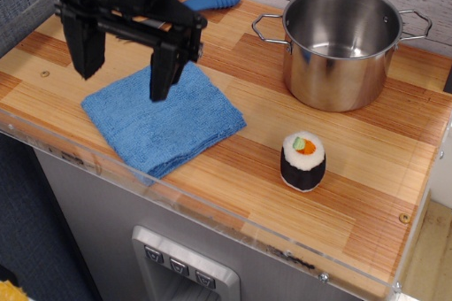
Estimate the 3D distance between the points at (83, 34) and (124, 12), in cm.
4.0
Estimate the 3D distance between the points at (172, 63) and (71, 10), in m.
0.073
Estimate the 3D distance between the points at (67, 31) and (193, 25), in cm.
8.6
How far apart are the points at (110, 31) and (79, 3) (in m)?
0.025
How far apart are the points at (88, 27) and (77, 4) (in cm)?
1.6
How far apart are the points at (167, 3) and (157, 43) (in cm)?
2.6
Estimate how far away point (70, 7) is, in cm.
33.9
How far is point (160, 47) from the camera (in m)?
0.326
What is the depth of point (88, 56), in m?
0.362
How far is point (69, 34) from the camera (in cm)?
34.5
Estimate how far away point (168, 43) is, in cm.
32.5
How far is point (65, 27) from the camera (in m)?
0.343
